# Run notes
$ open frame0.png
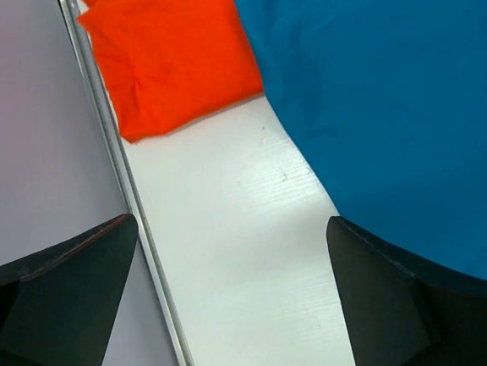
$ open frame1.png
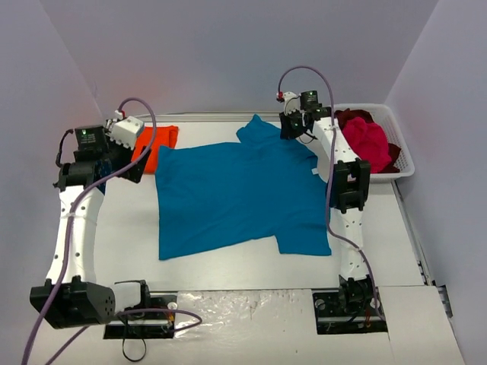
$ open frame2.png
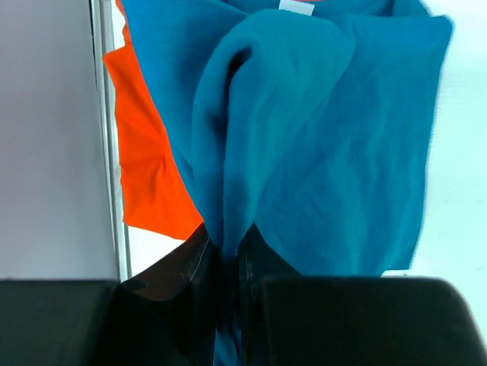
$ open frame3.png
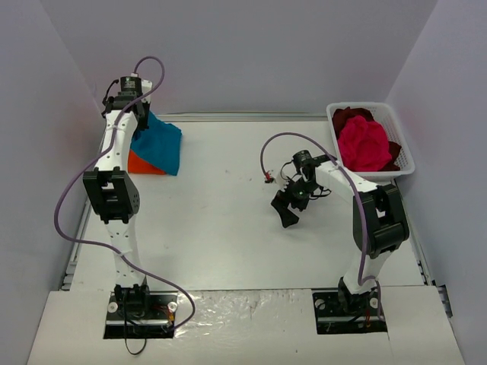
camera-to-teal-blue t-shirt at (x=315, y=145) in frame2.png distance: 0.237 m
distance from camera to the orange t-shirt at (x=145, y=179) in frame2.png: 0.323 m
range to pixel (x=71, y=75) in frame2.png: 0.343 m
